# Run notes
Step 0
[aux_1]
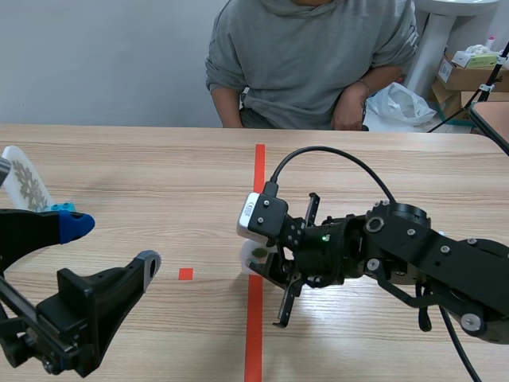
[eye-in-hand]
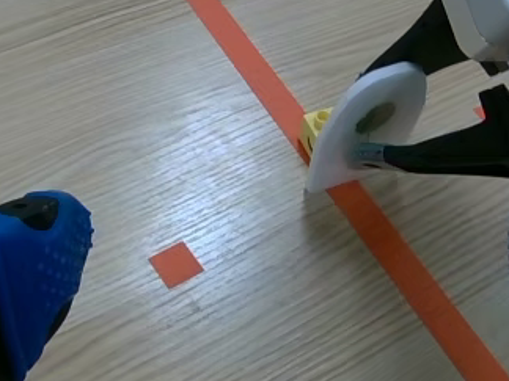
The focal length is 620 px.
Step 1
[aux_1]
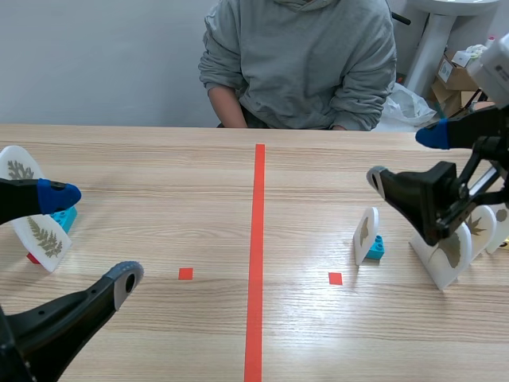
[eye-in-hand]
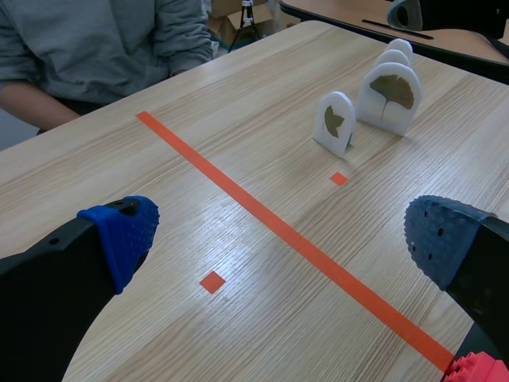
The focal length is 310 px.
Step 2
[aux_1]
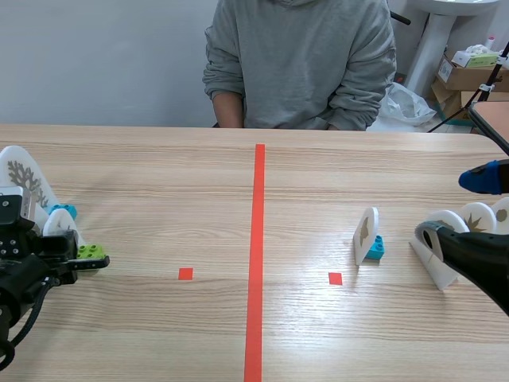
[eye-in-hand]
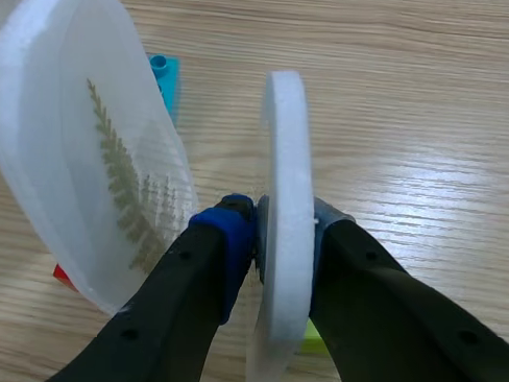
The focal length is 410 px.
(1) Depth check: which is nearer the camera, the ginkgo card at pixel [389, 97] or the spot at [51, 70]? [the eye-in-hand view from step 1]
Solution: the ginkgo card at pixel [389, 97]
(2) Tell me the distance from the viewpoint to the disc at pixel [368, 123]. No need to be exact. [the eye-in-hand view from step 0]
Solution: 30 cm
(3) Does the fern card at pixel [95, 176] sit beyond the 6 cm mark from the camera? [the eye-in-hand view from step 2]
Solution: yes
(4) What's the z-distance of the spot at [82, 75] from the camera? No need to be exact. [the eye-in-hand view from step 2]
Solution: 7 cm
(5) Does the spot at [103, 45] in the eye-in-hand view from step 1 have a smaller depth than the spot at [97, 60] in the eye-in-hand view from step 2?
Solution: no
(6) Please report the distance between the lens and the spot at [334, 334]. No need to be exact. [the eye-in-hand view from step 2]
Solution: 13 cm
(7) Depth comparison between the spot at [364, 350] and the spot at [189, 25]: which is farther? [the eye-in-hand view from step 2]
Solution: the spot at [189, 25]
